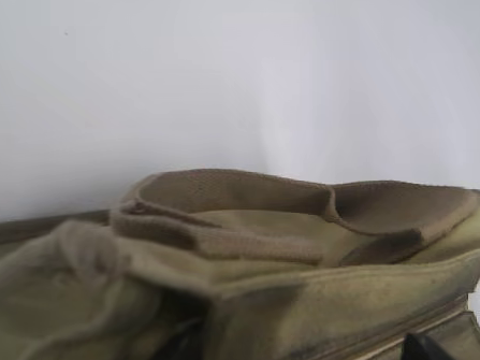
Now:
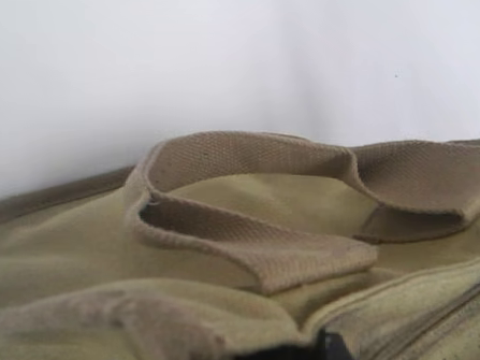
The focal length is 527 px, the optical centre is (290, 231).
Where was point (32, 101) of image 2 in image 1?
[65, 138]
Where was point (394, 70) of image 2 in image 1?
[382, 152]
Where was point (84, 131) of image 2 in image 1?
[106, 169]
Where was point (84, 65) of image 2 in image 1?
[113, 114]
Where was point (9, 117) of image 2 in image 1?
[43, 149]
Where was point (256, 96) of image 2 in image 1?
[259, 158]
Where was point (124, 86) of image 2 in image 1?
[145, 136]
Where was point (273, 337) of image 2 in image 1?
moved
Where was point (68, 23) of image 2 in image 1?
[104, 78]
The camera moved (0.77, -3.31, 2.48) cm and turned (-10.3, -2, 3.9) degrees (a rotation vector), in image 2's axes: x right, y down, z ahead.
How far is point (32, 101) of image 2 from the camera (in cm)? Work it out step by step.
Match in image 1: (65, 138)
Lens distortion: small
Corrected for the turn = (65, 138) rotated by (10.3, 2, -3.9) degrees = (67, 54)
Disparity in y = 54 - 101 = -47 px
Pixels from centre = 54 - 231 = -177 px
Depth = (focal length × move down - pixels from centre × move ahead) / disparity = (527 × (-3.31) - (-177) × 2.48) / (-47) = (-1744.37 - (-438.96)) / (-47) = -1305.41 / (-47) = 27.8 cm
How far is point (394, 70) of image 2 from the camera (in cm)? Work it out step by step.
Match in image 1: (382, 152)
Lens distortion: small
Corrected for the turn = (382, 152) rotated by (10.3, 2, -3.9) degrees = (397, 43)
Disparity in y = 43 - 70 = -27 px
Pixels from centre = 43 - 231 = -188 px
Depth = (focal length × move down - pixels from centre × move ahead) / disparity = (527 × (-3.31) - (-188) × 2.48) / (-27) = (-1744.37 - (-466.24)) / (-27) = -1278.13 / (-27) = 47.3 cm
